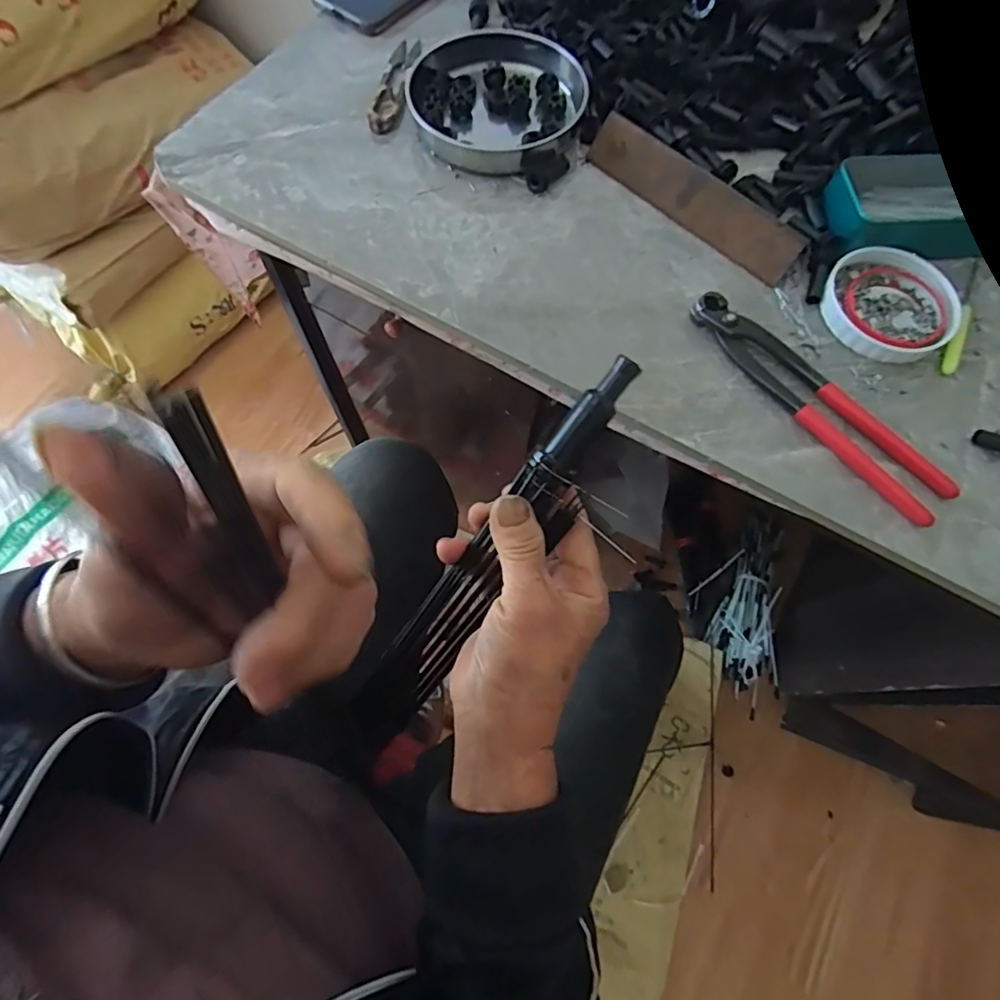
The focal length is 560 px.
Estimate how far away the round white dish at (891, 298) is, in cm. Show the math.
Edges: (819, 305), (961, 304)
True size across the view ≈ 10.1 cm
Apparent size = √((961 - 819)² + (305 - 304)²) = 142 px
Distance from the camera = focal length × true size / apparent size = 560 × 10.1 / 142 = 39.8 cm
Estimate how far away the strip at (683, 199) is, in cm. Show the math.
Edges: (597, 132), (792, 265)
True size across the view ≈ 17.8 cm
Apparent size = √((792 - 597)² + (265 - 132)²) = 236 px
Distance from the camera = focal length × true size / apparent size = 560 × 17.8 / 236 = 42.2 cm
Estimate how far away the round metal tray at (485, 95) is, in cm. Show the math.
Edges: (405, 100), (589, 100)
True size across the view ≈ 14.9 cm
Apparent size = 589 - 405 = 184 px
Distance from the camera = focal length × true size / apparent size = 560 × 14.9 / 184 = 45.3 cm
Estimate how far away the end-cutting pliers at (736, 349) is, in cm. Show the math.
Edges: (692, 306), (933, 517)
True size across the view ≈ 21.1 cm
Apparent size = √((933 - 692)² + (517 - 306)²) = 320 px
Distance from the camera = focal length × true size / apparent size = 560 × 21.1 / 320 = 36.9 cm
